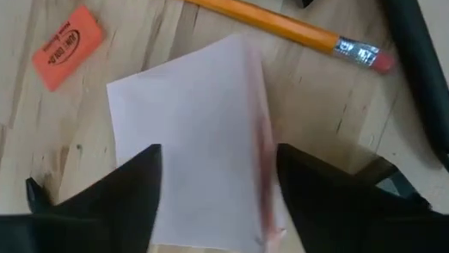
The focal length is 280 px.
Input: Would a gripper entering from the left border of the photo reach the red eraser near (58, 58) sooner than one entering from the right border? Answer in JSON.
Output: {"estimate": "yes"}
Input: If the goal is to get the red eraser nearer the photo's vertical midline, should I tap its left or right side? Answer in JSON.
Output: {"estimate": "left"}
